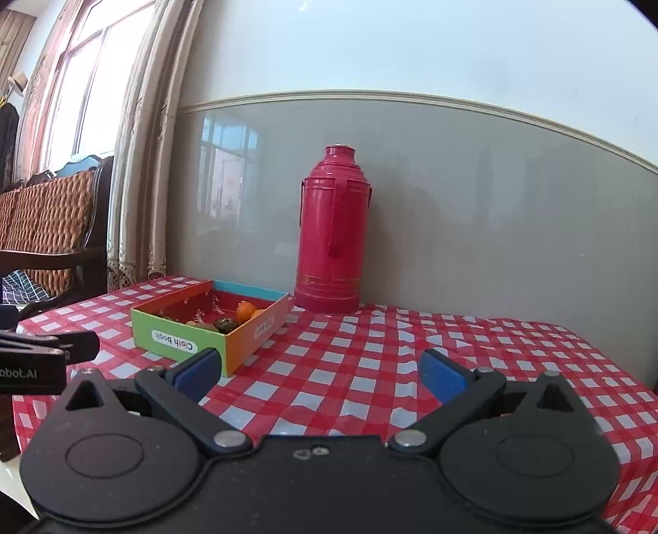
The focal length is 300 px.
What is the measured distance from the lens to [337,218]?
0.582 m

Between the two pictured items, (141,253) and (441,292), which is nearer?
(441,292)

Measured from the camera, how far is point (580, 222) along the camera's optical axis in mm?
595

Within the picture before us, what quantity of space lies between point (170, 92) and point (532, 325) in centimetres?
122.4

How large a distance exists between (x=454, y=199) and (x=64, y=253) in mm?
1110

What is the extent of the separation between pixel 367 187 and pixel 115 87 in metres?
1.355

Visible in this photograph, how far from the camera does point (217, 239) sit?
86.2cm

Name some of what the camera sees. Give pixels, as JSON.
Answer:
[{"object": "oranges", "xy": [246, 311]}]

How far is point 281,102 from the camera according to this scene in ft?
2.483

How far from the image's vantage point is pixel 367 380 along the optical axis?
38.2cm

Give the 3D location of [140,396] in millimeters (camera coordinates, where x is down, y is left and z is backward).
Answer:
(35, 54, -75)

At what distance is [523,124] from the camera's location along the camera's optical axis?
600 millimetres

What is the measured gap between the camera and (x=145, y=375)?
3.12 inches

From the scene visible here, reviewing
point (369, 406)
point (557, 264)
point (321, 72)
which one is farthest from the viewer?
point (321, 72)

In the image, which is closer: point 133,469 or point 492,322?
point 133,469

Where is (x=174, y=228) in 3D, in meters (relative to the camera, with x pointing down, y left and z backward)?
(-0.160, 0.468, -0.898)

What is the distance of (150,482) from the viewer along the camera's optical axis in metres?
0.039

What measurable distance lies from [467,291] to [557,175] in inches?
16.38
